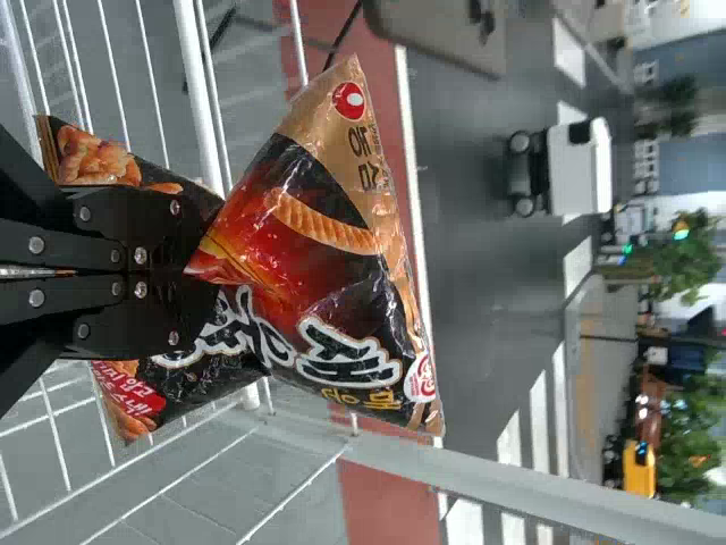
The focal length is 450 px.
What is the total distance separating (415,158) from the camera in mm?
2509

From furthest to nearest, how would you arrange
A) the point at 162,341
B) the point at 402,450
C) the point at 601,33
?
the point at 601,33 → the point at 402,450 → the point at 162,341

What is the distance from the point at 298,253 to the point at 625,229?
291.18 inches

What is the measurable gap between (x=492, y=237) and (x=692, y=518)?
3305 mm

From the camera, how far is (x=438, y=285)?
271.9 centimetres

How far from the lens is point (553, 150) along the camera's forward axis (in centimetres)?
344.3

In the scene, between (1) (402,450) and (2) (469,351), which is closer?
(1) (402,450)

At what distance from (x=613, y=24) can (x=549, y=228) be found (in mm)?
3325

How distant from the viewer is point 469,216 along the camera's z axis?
3056mm

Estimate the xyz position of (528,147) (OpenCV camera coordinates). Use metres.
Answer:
(1.287, -0.991, 3.586)

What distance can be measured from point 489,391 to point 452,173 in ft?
5.343

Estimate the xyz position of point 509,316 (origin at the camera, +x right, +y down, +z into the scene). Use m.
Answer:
(1.158, 0.379, 3.651)

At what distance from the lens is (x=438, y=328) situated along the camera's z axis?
2721 mm

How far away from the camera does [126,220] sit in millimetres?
127

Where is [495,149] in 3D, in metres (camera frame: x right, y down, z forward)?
(0.970, -0.923, 3.408)

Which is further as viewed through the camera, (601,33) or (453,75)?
(601,33)

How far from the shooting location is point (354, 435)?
0.293 metres

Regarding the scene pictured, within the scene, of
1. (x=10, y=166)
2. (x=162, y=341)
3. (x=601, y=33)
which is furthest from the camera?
(x=601, y=33)

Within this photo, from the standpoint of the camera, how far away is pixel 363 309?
0.177 m

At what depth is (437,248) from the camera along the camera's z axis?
2.716m

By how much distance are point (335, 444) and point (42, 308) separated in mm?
226

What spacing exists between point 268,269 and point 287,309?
18mm

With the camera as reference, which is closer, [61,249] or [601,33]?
[61,249]
